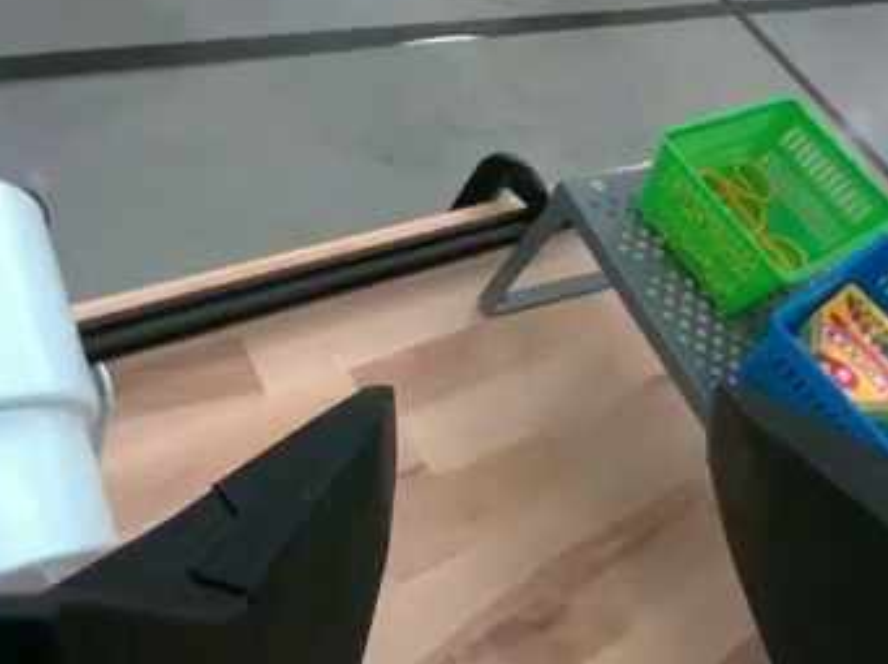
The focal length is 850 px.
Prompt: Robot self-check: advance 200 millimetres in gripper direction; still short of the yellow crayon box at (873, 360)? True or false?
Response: true

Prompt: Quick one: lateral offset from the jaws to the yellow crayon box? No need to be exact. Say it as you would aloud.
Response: two hundred eleven millimetres to the right

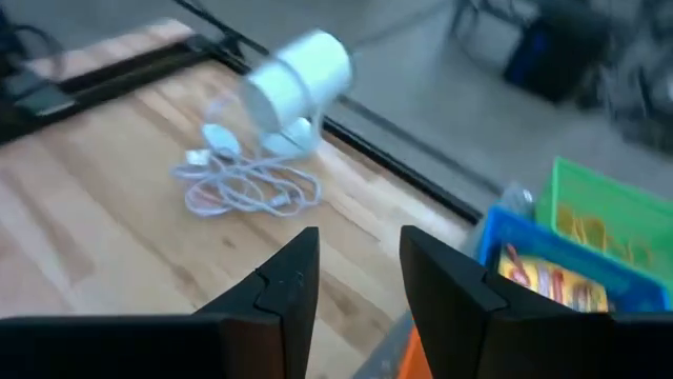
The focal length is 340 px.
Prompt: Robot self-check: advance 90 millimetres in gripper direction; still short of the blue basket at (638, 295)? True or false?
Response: true

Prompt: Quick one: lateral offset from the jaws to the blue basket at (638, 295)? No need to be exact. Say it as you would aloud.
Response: two hundred fifty-two millimetres to the right

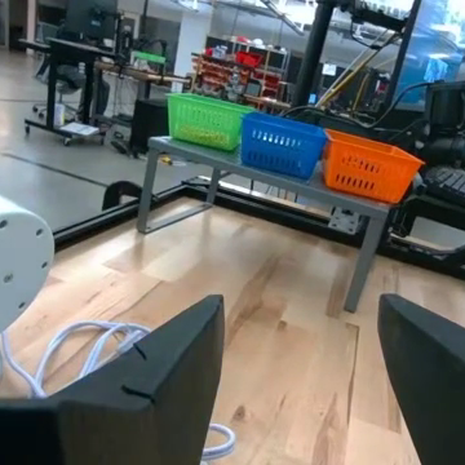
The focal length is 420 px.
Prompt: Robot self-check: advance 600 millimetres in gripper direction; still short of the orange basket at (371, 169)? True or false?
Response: false

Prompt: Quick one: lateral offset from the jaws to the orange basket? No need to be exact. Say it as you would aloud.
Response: one hundred fourteen millimetres to the right

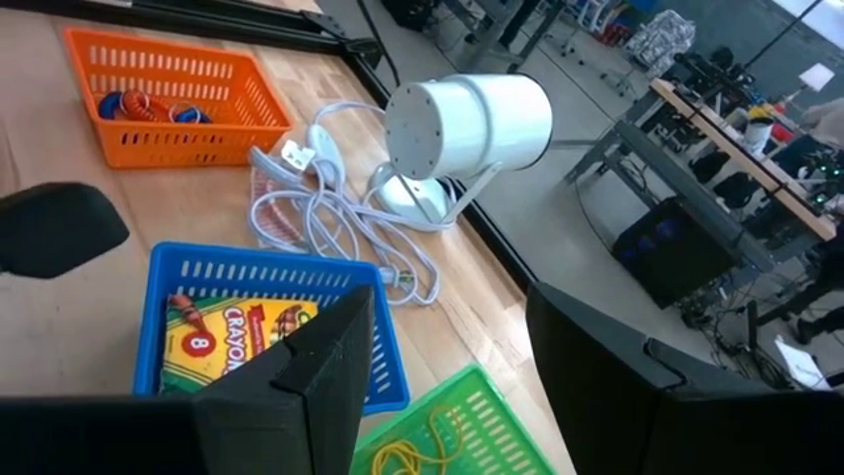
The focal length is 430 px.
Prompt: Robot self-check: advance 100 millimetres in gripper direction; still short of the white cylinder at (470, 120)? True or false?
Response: true

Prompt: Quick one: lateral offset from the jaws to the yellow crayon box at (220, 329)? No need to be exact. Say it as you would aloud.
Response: one hundred thirty-four millimetres to the left

